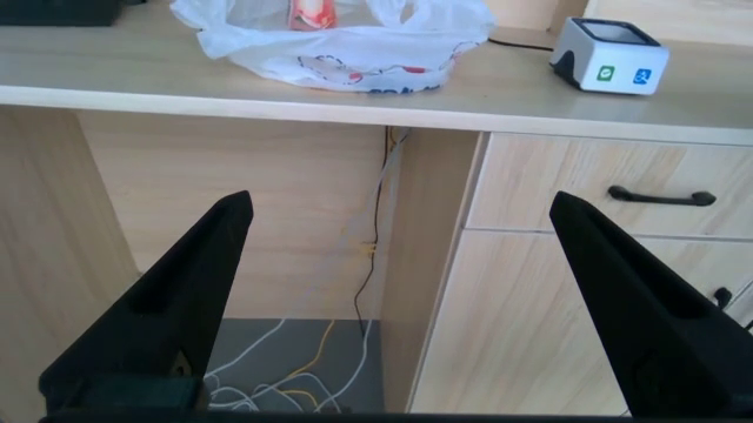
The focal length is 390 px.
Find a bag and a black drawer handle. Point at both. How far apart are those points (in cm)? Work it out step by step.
Bag: at (391, 51), depth: about 40.0 cm
Black drawer handle: at (701, 199), depth: about 45.9 cm
Offset across the image: about 40.5 cm
Depth offset = 45.9 - 40.0 = 5.9 cm
Total distance = sqrt(offset across the image^2 + depth offset^2) = sqrt(40.5^2 + 5.9^2) = 40.9 cm
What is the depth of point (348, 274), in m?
1.171
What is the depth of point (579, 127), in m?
0.399
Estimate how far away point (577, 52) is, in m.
0.480
